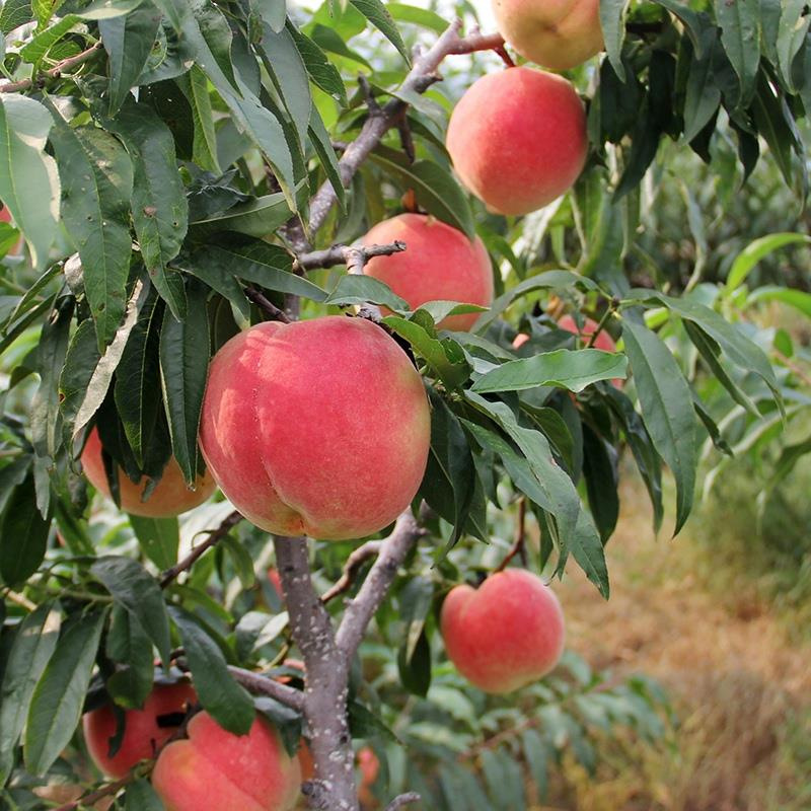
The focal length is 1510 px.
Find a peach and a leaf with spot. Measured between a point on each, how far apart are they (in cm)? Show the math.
Peach: at (315, 427), depth ≈ 60.2 cm
Leaf with spot: at (97, 216), depth ≈ 54.0 cm
Offset in the image plane ≈ 10.6 cm
Depth offset = 60.2 - 54.0 = 6.2 cm
Straight-line distance = sqrt(offset in the image plane^2 + depth offset^2) = sqrt(10.6^2 + 6.2^2) = 12.3 cm
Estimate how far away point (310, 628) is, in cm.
79.4
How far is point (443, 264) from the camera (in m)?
0.805
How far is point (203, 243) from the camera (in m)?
0.625
